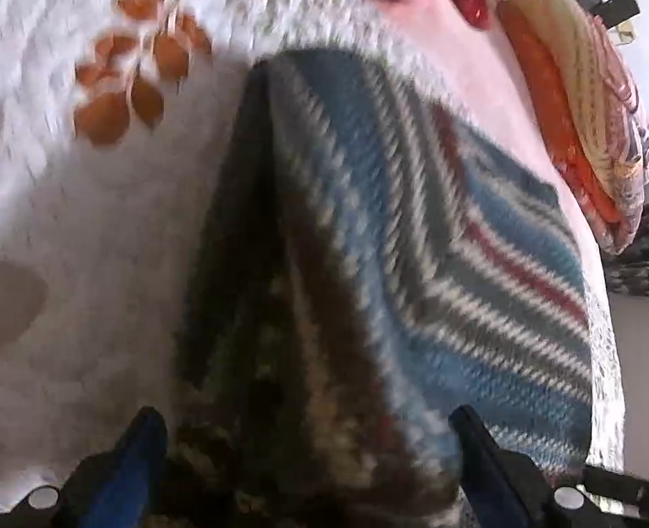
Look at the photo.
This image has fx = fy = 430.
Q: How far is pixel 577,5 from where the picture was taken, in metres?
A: 0.809 metres
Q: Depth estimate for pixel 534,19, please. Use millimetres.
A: 853 millimetres
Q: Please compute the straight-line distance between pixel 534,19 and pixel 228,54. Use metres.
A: 1.024 metres
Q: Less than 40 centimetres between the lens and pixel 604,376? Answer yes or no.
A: no
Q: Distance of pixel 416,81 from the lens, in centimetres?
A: 34.4 centimetres
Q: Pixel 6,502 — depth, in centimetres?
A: 8.1 centimetres
